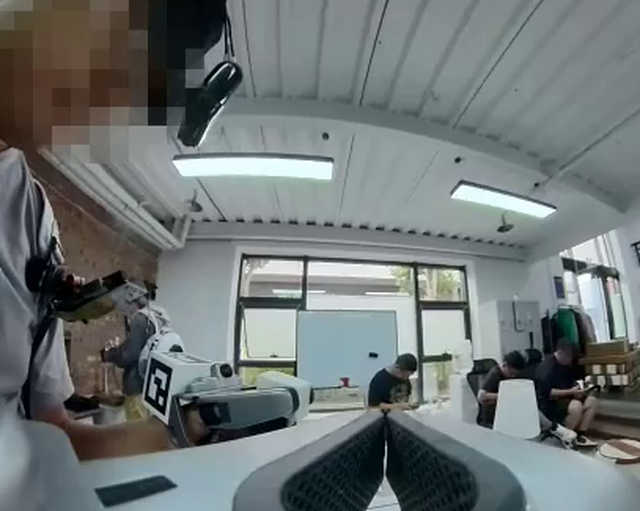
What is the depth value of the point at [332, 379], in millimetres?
~2474 millimetres
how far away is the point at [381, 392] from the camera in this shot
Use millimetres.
~1792 millimetres
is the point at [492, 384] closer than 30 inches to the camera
no
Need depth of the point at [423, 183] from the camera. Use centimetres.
~229.9 centimetres
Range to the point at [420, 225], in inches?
~122.5 inches
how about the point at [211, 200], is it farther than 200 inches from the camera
no
